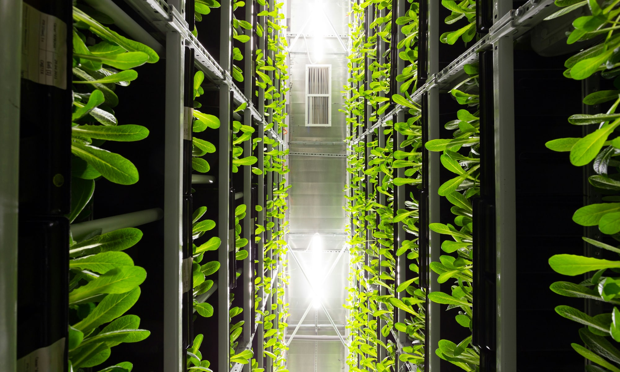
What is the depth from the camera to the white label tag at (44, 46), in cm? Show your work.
Edges: (23, 3), (65, 89)
Actual size across the line of sight ≈ 14.8 cm
Size in pixels = √((65 − 23)² + (89 − 3)²) = 96 px
Focal length ≈ 310 px
Distance from the camera = focal length × actual size / size in pixels = 310 × 14.8 / 96 = 47.8 cm
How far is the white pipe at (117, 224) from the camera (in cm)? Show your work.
Edges: (71, 233), (163, 214)
Actual size across the line of sight ≈ 26.1 cm
Size in pixels = √((163 − 71)² + (233 − 214)²) = 94 px
Distance from the camera = focal length × actual size / size in pixels = 310 × 26.1 / 94 = 86.1 cm
